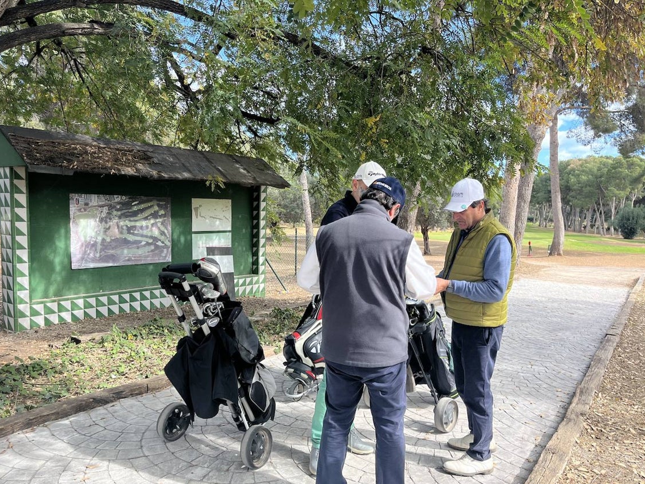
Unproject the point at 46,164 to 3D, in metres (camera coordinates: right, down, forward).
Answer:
(-3.90, -1.09, 6.62)

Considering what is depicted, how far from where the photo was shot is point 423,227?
2685 cm

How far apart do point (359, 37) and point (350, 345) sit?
5476 mm

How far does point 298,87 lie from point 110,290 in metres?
4.92

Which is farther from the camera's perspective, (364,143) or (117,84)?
(117,84)

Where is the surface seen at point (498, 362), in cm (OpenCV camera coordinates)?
(236, 162, 624)

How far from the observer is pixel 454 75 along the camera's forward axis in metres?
6.23

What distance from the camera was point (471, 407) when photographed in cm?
337

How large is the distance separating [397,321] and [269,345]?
4303 millimetres

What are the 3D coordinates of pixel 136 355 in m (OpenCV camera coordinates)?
(-2.38, 1.44, 5.96)

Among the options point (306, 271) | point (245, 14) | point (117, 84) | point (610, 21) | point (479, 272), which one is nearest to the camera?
point (306, 271)

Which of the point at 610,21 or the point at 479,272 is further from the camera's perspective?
the point at 610,21

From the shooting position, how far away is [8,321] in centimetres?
712

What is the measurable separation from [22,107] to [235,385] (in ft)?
30.3

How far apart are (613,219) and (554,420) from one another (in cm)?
6873

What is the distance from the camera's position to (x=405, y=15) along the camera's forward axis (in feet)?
22.3

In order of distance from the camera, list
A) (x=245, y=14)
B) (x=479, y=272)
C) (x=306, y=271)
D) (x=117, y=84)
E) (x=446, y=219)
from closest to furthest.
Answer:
(x=306, y=271), (x=479, y=272), (x=245, y=14), (x=117, y=84), (x=446, y=219)

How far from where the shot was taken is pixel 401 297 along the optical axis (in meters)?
2.59

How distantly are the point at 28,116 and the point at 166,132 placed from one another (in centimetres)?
274

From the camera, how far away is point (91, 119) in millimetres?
10246

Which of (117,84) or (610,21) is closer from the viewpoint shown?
(610,21)

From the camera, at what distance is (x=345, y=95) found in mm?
6291

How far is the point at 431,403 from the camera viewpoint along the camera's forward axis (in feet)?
15.5
